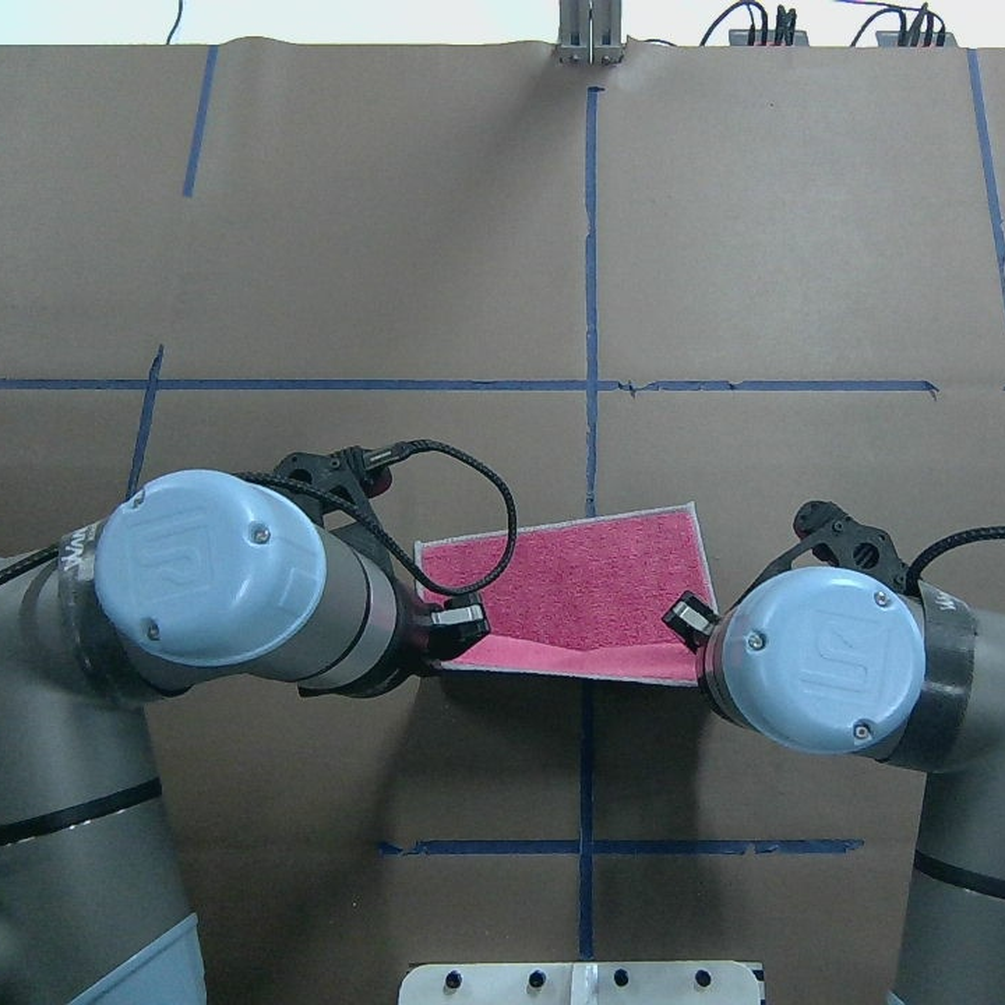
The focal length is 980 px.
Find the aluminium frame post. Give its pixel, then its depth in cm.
(589, 31), 99.0 cm
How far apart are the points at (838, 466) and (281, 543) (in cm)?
58.9
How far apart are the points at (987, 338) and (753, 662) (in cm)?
64.4
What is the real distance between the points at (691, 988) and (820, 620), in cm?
43.9
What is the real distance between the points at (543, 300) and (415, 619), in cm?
46.9
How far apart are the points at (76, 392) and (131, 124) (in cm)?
30.1
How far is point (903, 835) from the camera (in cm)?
76.1
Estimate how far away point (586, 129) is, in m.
1.000
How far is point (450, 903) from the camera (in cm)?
74.0
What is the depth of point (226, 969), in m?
0.719
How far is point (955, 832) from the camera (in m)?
0.413
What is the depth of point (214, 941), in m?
0.730
